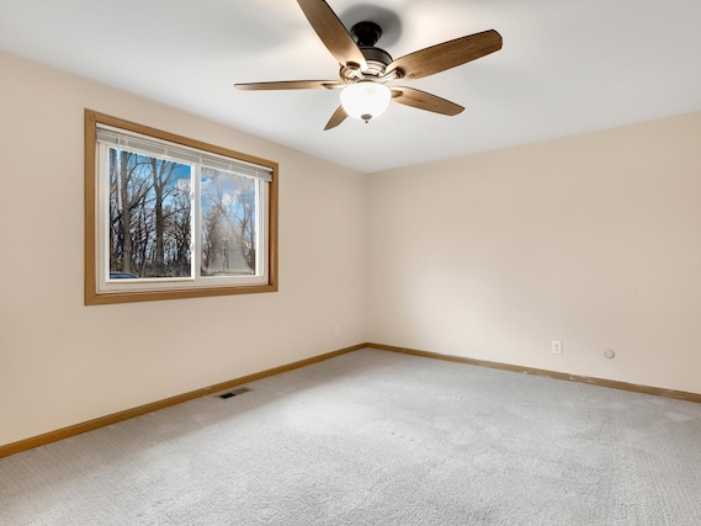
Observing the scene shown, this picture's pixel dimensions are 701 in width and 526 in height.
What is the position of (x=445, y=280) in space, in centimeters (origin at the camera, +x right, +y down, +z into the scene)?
(106, 19, 421)

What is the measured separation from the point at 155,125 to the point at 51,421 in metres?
2.03

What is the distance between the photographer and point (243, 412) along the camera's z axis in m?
2.69

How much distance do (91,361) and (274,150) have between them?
228 centimetres

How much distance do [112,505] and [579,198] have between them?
3.91 m

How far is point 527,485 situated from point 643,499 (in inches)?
19.0

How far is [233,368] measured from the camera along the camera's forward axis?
10.7ft

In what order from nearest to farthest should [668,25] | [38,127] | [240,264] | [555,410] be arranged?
[668,25], [38,127], [555,410], [240,264]

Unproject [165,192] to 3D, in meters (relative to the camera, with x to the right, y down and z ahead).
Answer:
(-1.42, -0.54, 2.93)

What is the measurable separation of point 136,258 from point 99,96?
3.55ft

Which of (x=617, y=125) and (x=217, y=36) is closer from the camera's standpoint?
(x=217, y=36)

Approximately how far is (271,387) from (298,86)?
2386 mm

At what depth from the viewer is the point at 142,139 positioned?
2.68 metres

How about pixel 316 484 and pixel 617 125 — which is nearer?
pixel 316 484

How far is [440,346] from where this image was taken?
4.25 metres

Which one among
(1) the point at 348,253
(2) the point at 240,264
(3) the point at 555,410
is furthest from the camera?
(1) the point at 348,253

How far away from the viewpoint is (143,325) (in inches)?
106

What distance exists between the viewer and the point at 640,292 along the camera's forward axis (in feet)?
10.2

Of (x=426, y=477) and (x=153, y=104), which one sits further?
(x=153, y=104)

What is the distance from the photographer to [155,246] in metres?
2.88

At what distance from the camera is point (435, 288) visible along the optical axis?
14.0ft

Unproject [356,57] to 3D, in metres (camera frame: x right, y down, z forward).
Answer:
(0.03, -0.92, 1.68)

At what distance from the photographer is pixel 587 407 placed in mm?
2780
